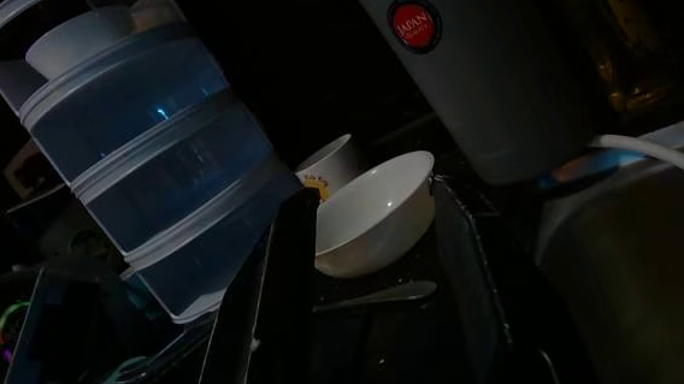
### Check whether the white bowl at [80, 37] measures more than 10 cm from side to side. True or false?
false

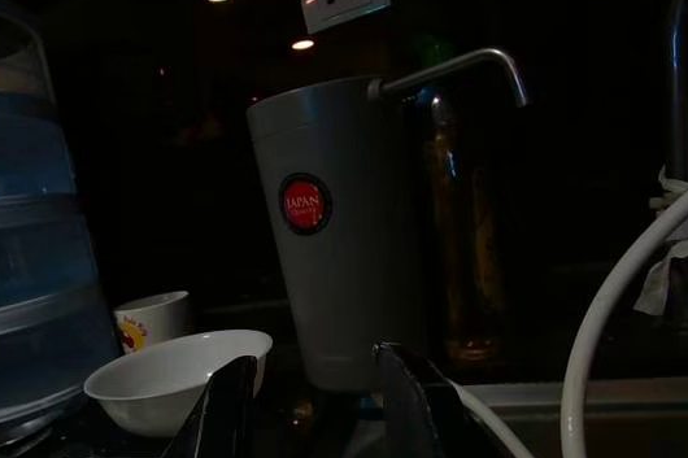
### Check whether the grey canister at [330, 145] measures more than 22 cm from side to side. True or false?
false

